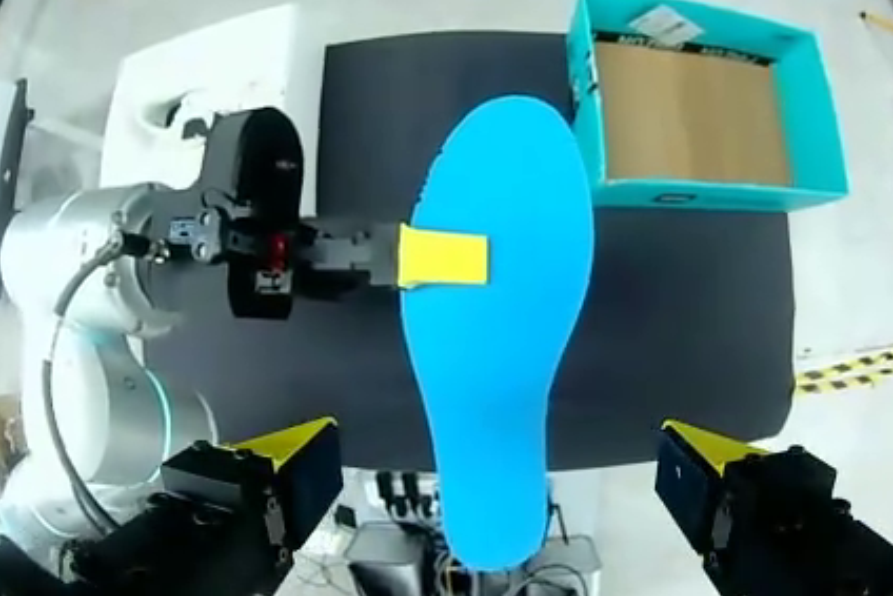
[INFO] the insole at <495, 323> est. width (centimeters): 7.9
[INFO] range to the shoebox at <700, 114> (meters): 0.661
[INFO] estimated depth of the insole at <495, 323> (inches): 8.2
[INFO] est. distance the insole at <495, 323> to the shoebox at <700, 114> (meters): 0.629
